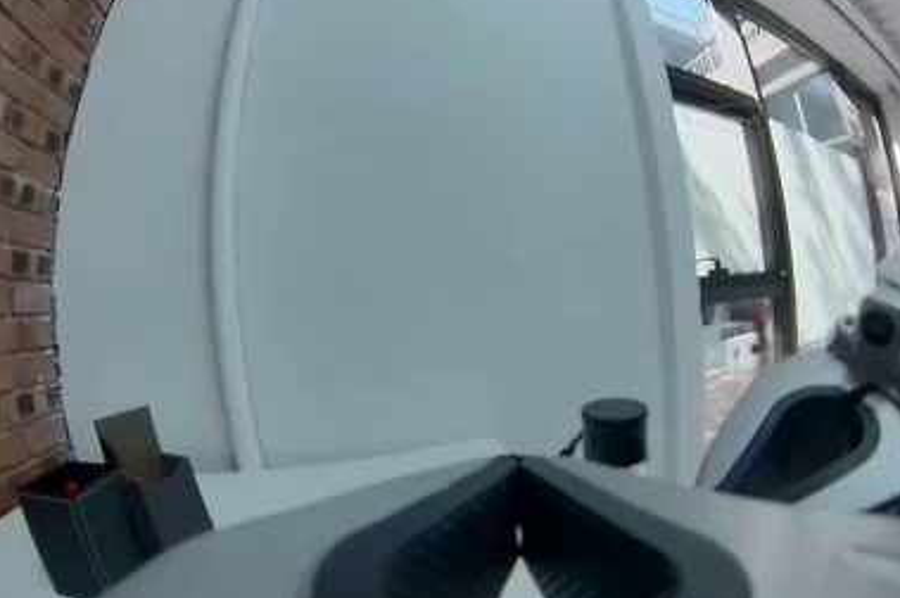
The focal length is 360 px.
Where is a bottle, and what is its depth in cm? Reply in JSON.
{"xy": [616, 433], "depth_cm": 15.1}
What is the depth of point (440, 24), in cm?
64.7
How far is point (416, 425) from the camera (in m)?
0.592
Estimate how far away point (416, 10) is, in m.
0.633
